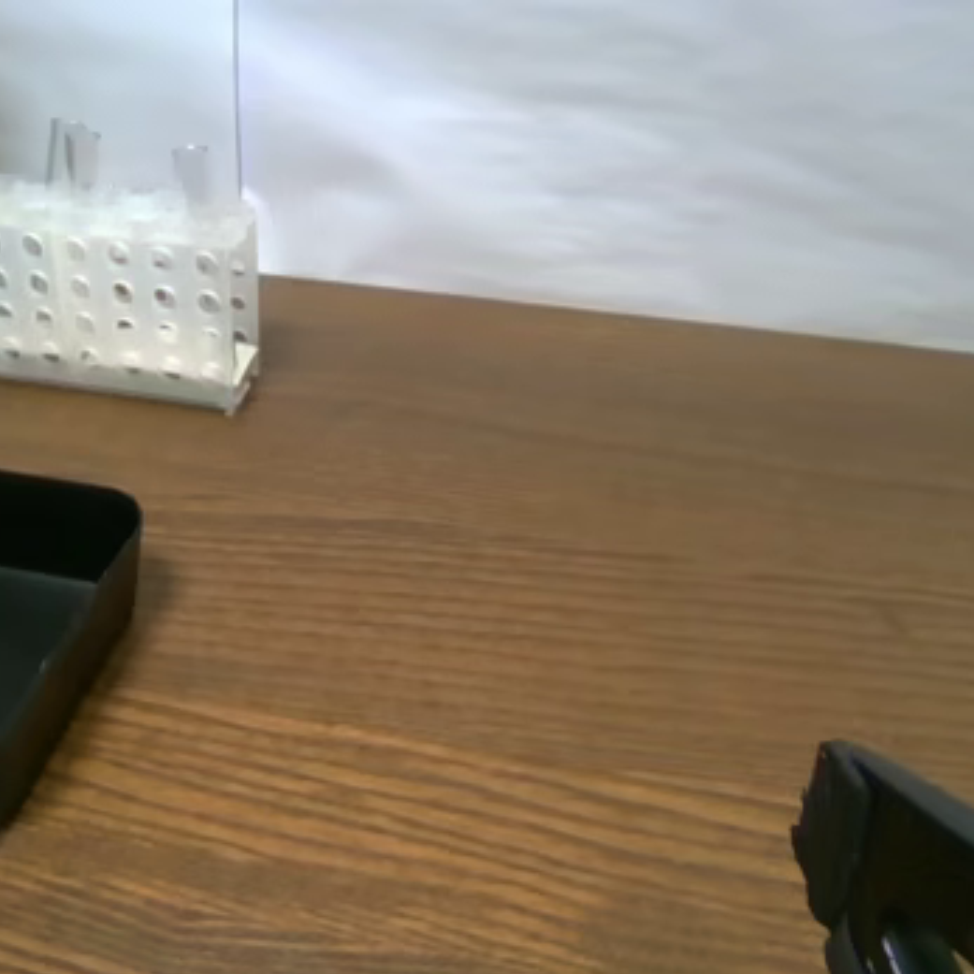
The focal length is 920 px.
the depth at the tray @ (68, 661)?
Somewhere near 28 centimeters.

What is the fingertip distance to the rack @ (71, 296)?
About 39 centimeters.

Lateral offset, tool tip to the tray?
I'd say 10 centimeters left.

